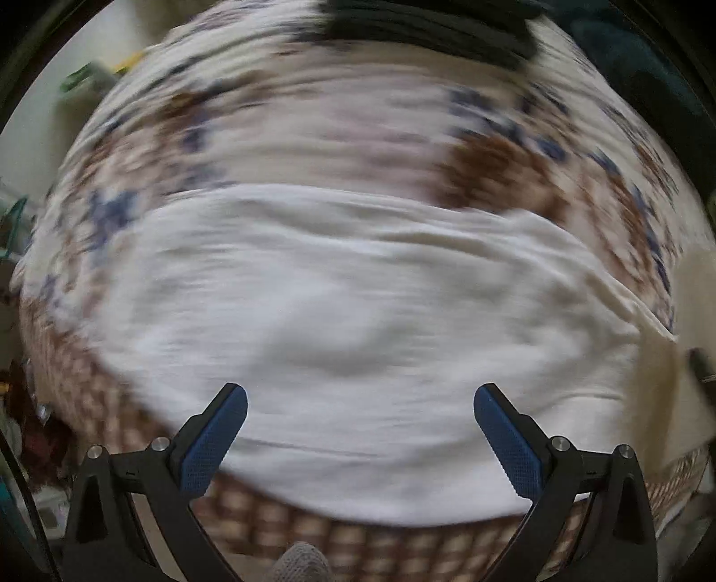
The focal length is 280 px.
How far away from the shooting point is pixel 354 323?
0.162 meters

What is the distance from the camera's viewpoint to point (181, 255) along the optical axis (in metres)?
0.189

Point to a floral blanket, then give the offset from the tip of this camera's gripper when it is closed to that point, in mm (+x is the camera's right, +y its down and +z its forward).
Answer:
(358, 125), offset (-1, -205, 88)

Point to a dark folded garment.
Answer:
(429,22)

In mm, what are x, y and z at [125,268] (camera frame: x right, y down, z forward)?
(-224, -36, 189)

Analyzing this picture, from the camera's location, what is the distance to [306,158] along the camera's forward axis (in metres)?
0.211

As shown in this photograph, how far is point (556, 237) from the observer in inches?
7.38

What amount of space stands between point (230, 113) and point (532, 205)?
1.086ft

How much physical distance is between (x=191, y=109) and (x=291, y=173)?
0.704 ft

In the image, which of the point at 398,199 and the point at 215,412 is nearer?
the point at 215,412

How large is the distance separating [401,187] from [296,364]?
6.14 inches

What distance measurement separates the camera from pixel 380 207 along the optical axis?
19.9 cm

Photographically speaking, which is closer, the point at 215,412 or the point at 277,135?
the point at 215,412

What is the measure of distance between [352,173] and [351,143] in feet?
0.120

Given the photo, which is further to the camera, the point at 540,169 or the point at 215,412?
the point at 540,169

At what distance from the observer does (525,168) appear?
0.212 meters

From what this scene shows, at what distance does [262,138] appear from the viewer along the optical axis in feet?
0.716

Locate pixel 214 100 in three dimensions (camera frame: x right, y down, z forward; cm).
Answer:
(-18.1, -25.6, 23.5)

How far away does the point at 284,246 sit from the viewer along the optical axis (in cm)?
18.1
